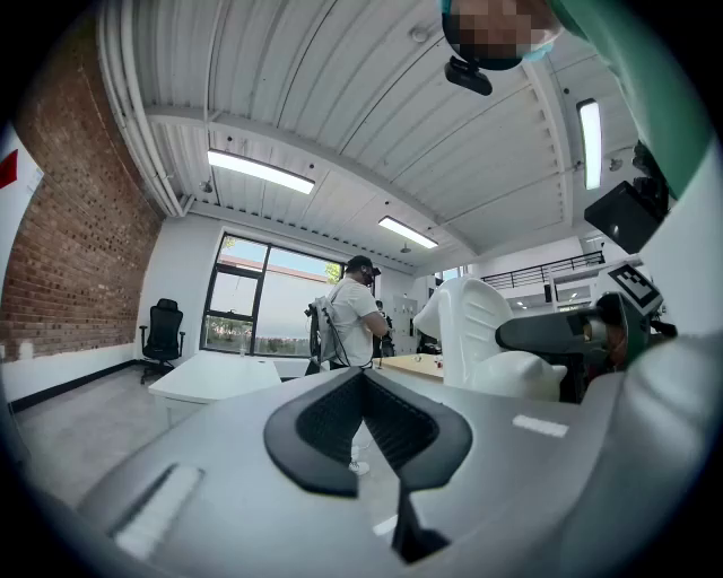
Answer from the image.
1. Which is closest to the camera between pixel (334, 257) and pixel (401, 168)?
Pixel (401, 168).
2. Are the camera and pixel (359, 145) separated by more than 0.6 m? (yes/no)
Yes.
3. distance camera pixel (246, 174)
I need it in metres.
I'd estimate 1.78 m.
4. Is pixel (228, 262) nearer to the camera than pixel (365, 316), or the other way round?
pixel (365, 316)
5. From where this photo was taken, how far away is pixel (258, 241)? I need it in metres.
The camera is 2.96 m from pixel (258, 241).
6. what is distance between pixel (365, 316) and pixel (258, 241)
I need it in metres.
roughly 2.99 m
